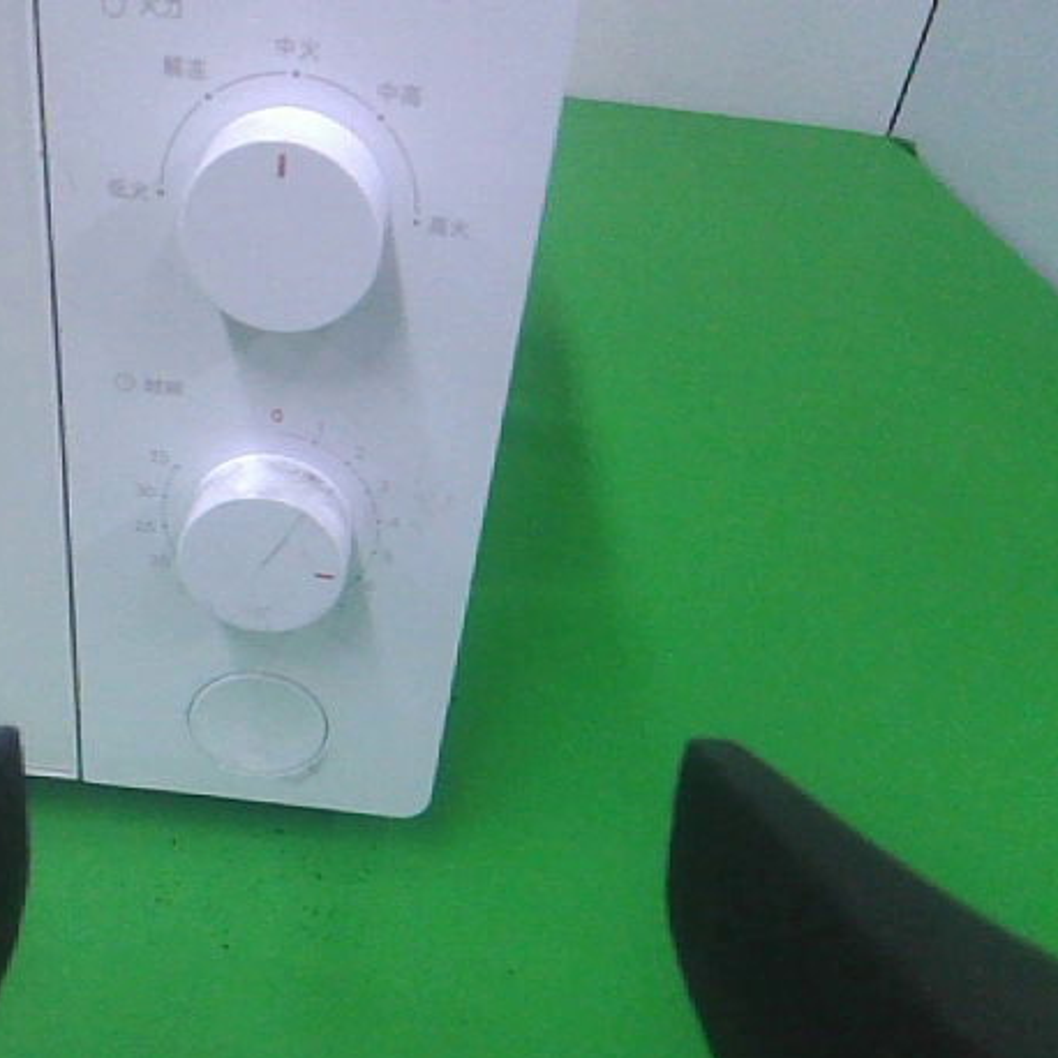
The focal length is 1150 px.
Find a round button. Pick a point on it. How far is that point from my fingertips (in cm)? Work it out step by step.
Where the fingertips would meet: pixel (361, 811), depth ≈ 12.0 cm
Round button: pixel (259, 724), depth ≈ 28.9 cm
Ahead = object depth - fingertip depth = 28.9 - 12.0 = 16.9 cm
Right of the fingertips ≈ -2.5 cm
Down from the fingertips ≈ 2.2 cm
Distance = √(ahead² + right² + down²) = √(16.9² + (-2.5)² + 2.2²) = 17.2 cm
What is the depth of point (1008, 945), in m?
0.087
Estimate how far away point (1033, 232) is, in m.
0.739
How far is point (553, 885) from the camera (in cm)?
31.6
